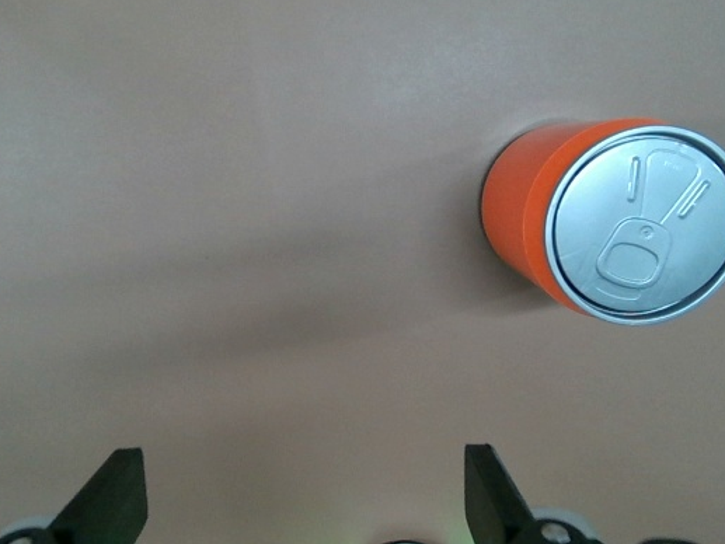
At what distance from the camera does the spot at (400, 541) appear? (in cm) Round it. About 76 cm.
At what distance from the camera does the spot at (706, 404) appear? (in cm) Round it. About 71 cm.
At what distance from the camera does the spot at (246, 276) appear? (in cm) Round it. About 67 cm.
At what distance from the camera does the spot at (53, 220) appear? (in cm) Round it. About 65 cm.
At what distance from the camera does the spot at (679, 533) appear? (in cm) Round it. About 75 cm.
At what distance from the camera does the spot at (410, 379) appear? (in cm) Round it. About 70 cm.
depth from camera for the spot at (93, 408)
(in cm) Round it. About 71 cm.
